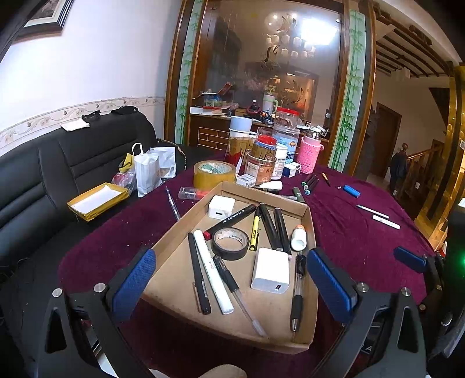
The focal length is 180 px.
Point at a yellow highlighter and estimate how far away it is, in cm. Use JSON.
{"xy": [255, 229], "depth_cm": 31.1}
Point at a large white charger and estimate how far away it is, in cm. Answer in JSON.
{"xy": [271, 275], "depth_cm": 20.5}
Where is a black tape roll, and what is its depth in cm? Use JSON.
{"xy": [230, 243], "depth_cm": 28.2}
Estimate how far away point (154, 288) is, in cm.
18.8
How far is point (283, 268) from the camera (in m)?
0.22
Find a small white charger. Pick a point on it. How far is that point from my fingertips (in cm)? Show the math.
Where the fingertips would meet: pixel (231, 242), depth ≈ 13.1 cm
Small white charger: pixel (221, 207), depth ≈ 33.5 cm
Ahead = object depth − fingertip depth = 33.5 − 13.1 = 20.4 cm
Right of the fingertips ≈ -1.8 cm
Down from the fingertips ≈ -1.3 cm
Distance = √(ahead² + right² + down²) = √(20.4² + (-1.8)² + (-1.3)²) = 20.5 cm
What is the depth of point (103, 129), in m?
0.89
